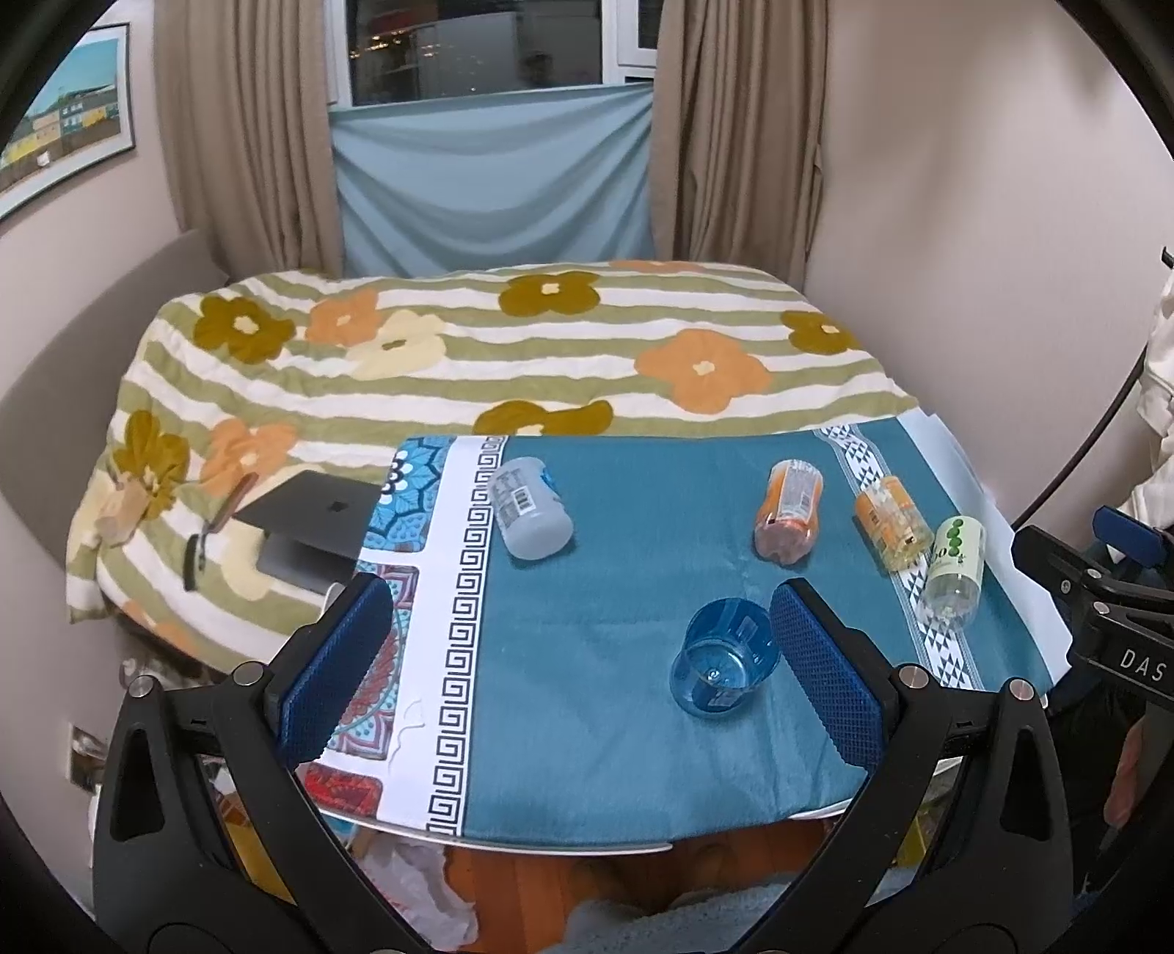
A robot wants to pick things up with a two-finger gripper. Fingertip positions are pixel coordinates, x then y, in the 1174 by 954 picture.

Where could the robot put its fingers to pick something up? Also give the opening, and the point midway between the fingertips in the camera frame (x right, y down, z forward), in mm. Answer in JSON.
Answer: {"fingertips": [[751, 498], [821, 524]], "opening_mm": 74, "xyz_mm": [188, 56, 392]}

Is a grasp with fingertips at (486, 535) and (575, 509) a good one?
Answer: Yes

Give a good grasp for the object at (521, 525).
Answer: [[485, 524], [567, 498]]

